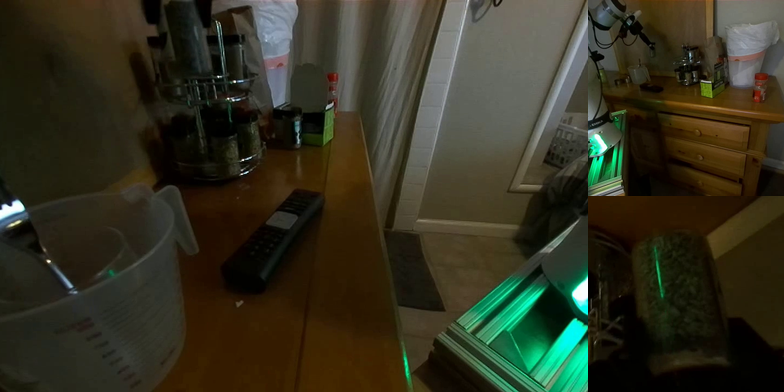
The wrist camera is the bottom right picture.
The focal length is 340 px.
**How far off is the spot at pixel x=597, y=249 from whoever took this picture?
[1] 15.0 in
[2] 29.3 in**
[1] 15.0 in

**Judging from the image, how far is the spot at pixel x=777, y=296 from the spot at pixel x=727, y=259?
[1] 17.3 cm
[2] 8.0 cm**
[2] 8.0 cm

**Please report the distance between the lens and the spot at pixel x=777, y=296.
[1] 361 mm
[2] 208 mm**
[1] 361 mm

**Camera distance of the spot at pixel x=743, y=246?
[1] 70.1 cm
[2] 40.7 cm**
[2] 40.7 cm

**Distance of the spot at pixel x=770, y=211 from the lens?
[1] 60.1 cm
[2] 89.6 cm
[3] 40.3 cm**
[3] 40.3 cm

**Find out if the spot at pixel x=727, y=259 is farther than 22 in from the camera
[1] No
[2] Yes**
[1] No

